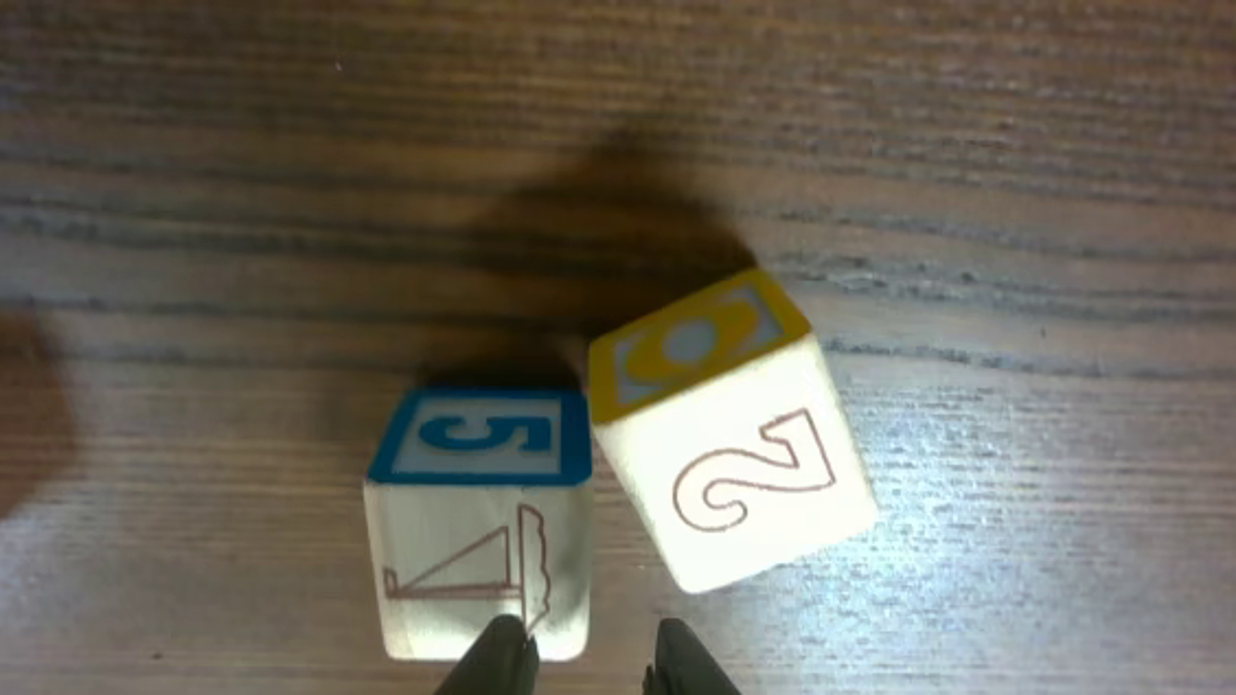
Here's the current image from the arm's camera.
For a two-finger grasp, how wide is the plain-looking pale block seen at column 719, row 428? 0.029 m
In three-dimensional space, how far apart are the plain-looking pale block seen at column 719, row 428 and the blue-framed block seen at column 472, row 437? 0.036 m
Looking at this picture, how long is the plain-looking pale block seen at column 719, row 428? 0.041 m
